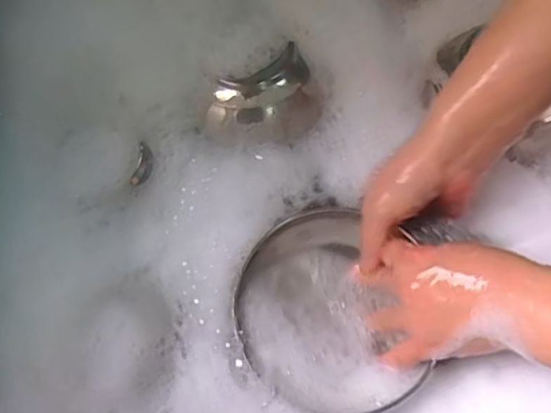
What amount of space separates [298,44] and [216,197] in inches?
5.90

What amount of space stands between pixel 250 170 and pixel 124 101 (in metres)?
0.117

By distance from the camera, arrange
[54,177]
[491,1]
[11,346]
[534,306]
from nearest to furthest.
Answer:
[534,306] → [11,346] → [54,177] → [491,1]

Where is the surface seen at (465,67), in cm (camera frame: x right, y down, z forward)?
(12.6, -9.2, 36.1)

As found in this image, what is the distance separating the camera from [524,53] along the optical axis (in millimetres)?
338

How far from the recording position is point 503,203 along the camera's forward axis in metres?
0.422

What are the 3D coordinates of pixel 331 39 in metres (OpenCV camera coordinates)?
(0.047, -0.141, 0.452)

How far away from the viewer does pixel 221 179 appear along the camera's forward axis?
1.357ft

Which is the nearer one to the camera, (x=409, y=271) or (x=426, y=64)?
(x=409, y=271)

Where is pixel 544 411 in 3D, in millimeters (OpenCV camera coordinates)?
(176, 134, 363)

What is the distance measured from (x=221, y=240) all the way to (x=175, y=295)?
0.055 metres

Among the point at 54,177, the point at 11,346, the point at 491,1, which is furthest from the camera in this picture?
the point at 491,1

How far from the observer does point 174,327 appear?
0.390 m

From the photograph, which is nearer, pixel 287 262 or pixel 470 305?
pixel 470 305

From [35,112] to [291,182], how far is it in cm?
20.7

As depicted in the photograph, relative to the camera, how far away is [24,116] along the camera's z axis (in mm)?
402

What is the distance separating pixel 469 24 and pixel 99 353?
0.388 m

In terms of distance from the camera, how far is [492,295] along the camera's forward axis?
326mm

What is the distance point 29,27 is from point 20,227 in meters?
0.160

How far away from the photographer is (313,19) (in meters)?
0.451

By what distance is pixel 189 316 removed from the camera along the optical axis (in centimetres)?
38.7

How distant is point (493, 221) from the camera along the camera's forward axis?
0.418 m
